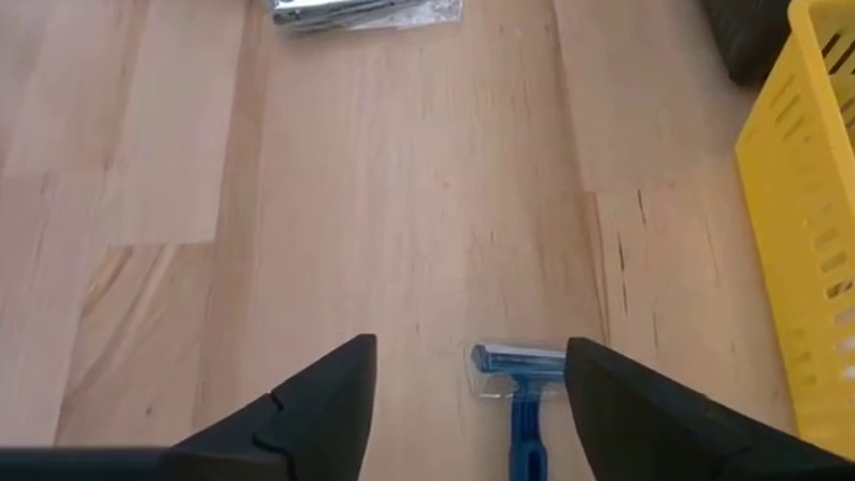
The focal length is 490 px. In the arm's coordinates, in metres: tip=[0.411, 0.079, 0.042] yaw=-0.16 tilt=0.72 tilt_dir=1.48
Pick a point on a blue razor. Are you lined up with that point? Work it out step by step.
Blue razor: pixel (522, 410)
Going straight down, the gripper lands at: (477, 384)
Error right in the picture ≈ 0.013 m
Error up in the picture ≈ -0.008 m
Picture right, in the arm's axes = (cos(yaw), sin(yaw)) = (cos(-0.16), sin(-0.16)) = (0.987, -0.159)
Picture up, in the arm's axes = (-sin(yaw), cos(yaw)) = (0.159, 0.987)
Move = error right × picture right + error up × picture up = 0.013 × (0.987, -0.159) + (-0.008) × (0.159, 0.987) = (0.012, -0.010) m
Target = tip + move = (0.411, 0.079) + (0.012, -0.010) = (0.423, 0.069) m
Distance to move = √(0.012² + (-0.010)²) = 0.016 m
Lined up (within 0.02 m)? 0.016 < 0.02, so yes
